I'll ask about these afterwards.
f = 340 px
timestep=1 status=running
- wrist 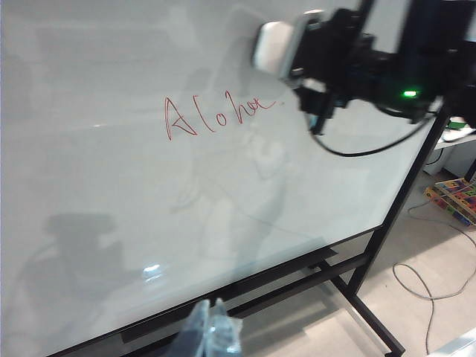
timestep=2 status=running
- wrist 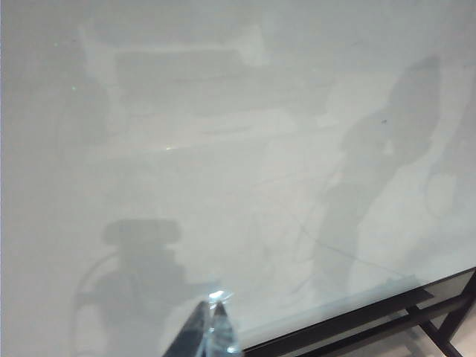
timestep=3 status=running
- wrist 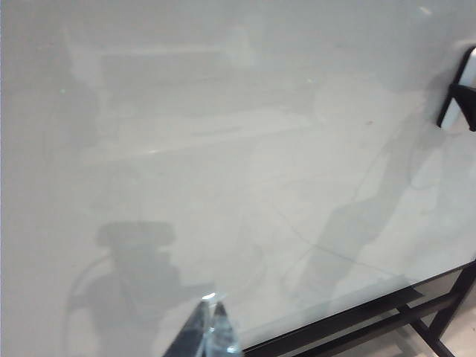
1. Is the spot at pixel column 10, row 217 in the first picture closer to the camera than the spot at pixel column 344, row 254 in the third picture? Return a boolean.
True
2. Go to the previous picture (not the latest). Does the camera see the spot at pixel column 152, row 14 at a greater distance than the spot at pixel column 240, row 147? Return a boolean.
False
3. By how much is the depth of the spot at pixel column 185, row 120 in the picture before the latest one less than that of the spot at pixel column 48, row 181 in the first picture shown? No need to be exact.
84 mm
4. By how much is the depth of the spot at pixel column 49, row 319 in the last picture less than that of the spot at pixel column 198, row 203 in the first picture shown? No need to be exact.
162 mm
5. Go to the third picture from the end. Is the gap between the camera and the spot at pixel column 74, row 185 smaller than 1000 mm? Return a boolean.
True
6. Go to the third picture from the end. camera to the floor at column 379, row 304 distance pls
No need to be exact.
1546 mm
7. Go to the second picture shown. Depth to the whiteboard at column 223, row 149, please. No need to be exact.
408 mm
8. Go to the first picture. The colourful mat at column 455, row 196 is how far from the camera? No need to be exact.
2343 mm
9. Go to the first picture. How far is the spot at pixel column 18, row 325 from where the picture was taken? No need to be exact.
572 mm
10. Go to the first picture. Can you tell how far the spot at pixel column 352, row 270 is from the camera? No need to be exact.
1425 mm
